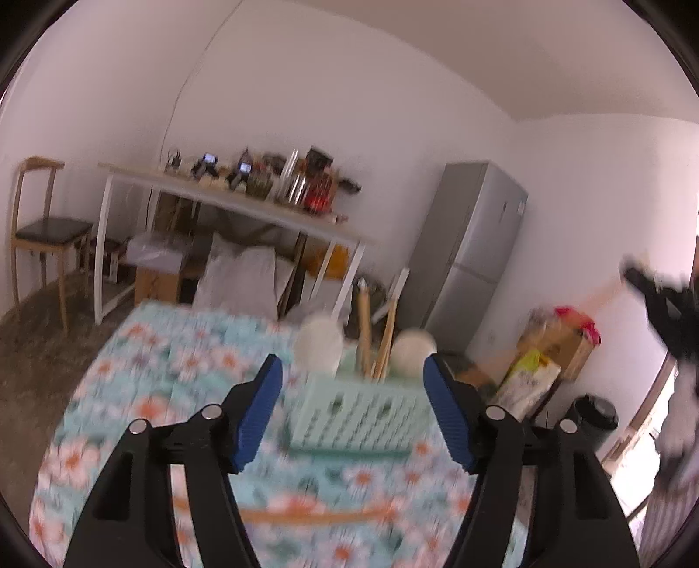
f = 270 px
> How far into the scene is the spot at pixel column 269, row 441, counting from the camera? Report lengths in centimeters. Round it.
I'd say 28 cm.
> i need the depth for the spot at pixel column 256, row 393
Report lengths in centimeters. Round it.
Somewhere near 8 cm.
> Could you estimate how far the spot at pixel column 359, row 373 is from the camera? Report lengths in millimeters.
About 262 mm from the camera.
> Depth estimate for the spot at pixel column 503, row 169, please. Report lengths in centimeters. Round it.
It's about 228 cm away.
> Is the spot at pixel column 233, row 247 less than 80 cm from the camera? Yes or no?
No
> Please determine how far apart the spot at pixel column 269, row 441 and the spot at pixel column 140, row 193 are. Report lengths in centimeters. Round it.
It comes to 224 cm.
